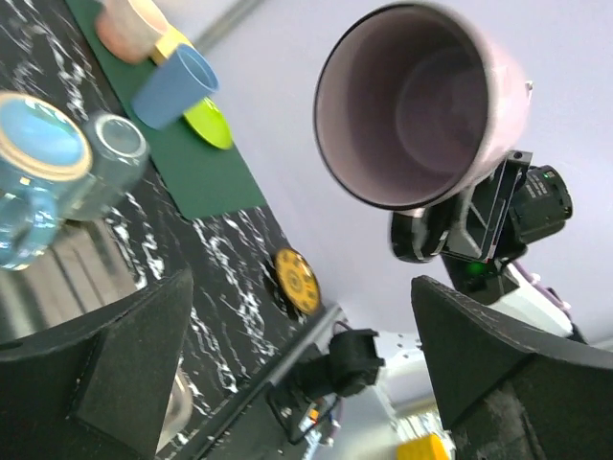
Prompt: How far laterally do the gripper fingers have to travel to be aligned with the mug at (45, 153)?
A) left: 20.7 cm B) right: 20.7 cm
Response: A)

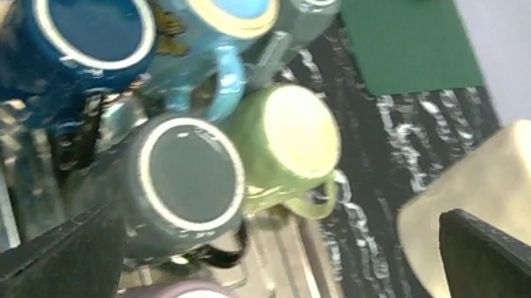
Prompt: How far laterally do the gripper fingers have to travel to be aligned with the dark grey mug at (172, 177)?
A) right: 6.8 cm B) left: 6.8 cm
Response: B)

